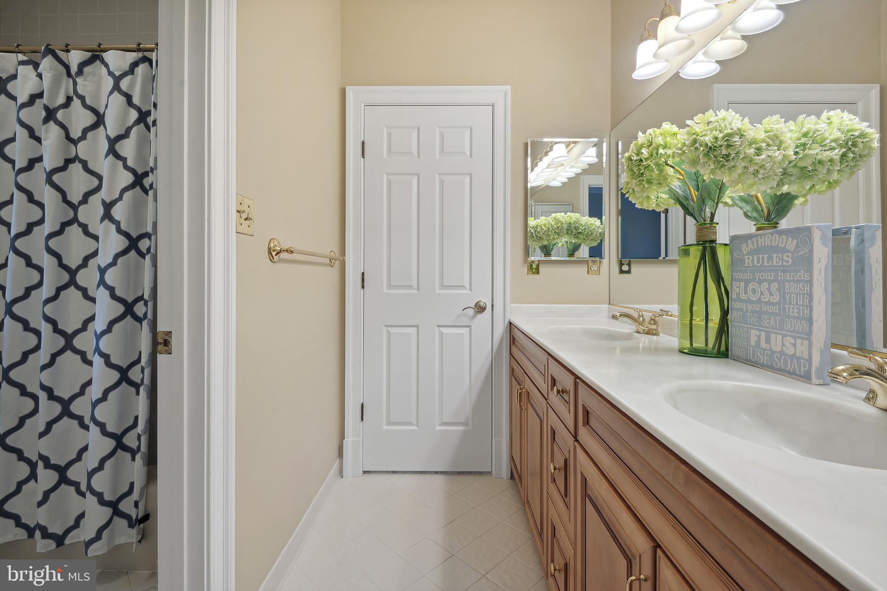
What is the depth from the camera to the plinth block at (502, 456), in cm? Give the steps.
Opposite edges: (501, 438), (501, 478)
True span across the view ≈ 21.5 cm
Span in the image = 478 − 438 = 40 px
Focal length ≈ 390 px
Depth = focal length × true span ÷ span in the image = 390 × 21.5 ÷ 40 = 209.6 cm
